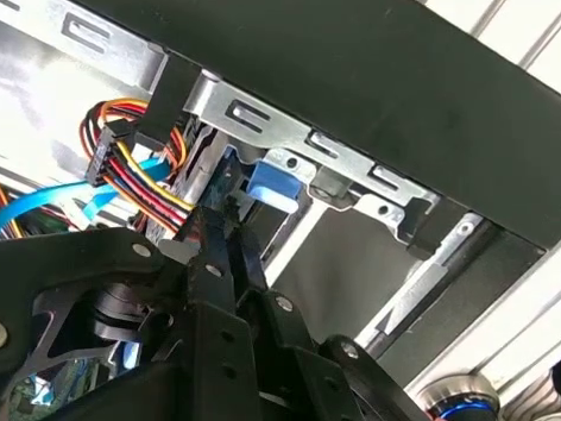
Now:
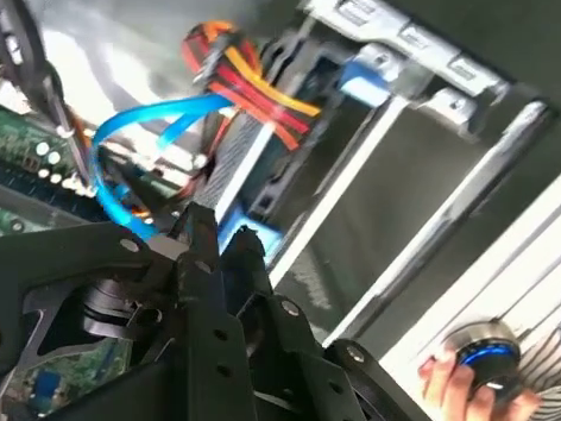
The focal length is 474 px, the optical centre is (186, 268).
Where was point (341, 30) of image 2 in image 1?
[238, 135]
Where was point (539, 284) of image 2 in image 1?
[519, 336]
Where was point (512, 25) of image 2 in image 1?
[436, 137]
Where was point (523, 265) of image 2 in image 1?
[502, 317]
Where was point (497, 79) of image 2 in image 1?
[423, 191]
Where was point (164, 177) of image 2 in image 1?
hidden
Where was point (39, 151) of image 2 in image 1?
out of view
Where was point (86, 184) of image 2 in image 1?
hidden
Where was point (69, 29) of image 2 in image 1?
out of view
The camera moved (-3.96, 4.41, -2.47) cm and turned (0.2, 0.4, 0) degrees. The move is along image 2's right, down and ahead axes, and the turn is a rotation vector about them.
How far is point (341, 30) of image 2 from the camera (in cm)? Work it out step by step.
Match in image 1: (238, 135)
Lens distortion: small
Corrected for the turn = (238, 135) rotated by (-0.2, -0.4, 0) degrees = (235, 137)
Disparity in y = 137 - 30 = 107 px
Pixels from centre = 137 - 268 = -131 px
Depth = (focal length * move down - pixels from centre * move ahead) / disparity = (474 * 4.41 - (-131) * (-2.47)) / 107 = (2090.34 - 323.57) / 107 = 1766.77 / 107 = 16.5 cm
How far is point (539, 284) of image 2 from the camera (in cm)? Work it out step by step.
Match in image 1: (519, 336)
Lens distortion: small
Corrected for the turn = (519, 336) rotated by (-0.2, -0.4, 0) degrees = (514, 337)
Disparity in y = 337 - 284 = 53 px
Pixels from centre = 337 - 268 = 69 px
Depth = (focal length * move down - pixels from centre * move ahead) / disparity = (474 * 4.41 - 69 * (-2.47)) / 53 = (2090.34 - (-170.43)) / 53 = 2260.77 / 53 = 42.7 cm
